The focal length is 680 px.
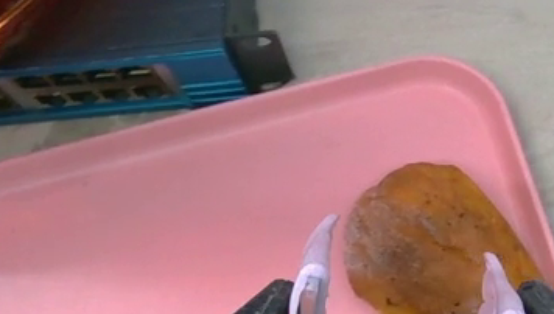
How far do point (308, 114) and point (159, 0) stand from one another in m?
0.07

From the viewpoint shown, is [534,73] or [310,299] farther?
[534,73]

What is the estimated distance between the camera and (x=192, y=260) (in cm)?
27.4

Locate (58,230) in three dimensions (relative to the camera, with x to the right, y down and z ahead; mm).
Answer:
(-86, 31, 294)

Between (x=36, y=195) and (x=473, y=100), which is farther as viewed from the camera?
(x=36, y=195)

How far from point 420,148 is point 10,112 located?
0.18m

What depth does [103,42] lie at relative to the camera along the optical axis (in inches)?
11.04

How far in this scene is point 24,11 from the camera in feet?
0.80

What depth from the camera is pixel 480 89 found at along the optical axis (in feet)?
0.88

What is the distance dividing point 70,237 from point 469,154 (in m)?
0.16

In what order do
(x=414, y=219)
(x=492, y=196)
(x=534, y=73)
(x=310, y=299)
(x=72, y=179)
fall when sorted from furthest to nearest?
(x=72, y=179), (x=534, y=73), (x=492, y=196), (x=414, y=219), (x=310, y=299)

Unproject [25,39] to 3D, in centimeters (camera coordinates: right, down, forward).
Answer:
(-9.4, -4.4, 29.0)

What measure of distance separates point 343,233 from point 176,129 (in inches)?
3.27

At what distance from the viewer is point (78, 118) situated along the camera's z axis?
320 mm

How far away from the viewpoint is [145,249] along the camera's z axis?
0.28 metres

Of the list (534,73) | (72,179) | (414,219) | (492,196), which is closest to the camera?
(414,219)

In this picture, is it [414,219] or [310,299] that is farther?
[414,219]

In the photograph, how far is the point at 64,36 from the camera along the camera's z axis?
286mm

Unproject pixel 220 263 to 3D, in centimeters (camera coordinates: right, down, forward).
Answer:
(-2.1, 4.2, 27.1)

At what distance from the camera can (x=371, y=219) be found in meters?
0.24

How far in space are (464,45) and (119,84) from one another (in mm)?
145

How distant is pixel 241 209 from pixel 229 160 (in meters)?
0.02

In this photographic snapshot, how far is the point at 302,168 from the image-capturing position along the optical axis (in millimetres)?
280
